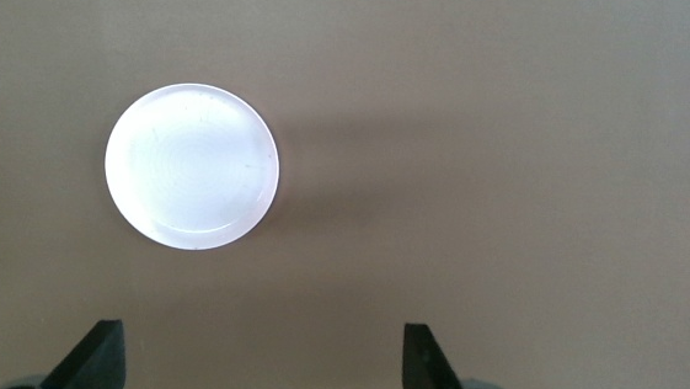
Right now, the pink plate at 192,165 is 15.2 in from the gripper tips.
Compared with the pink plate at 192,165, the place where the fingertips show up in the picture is lower.
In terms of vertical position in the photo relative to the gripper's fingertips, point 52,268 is further up.
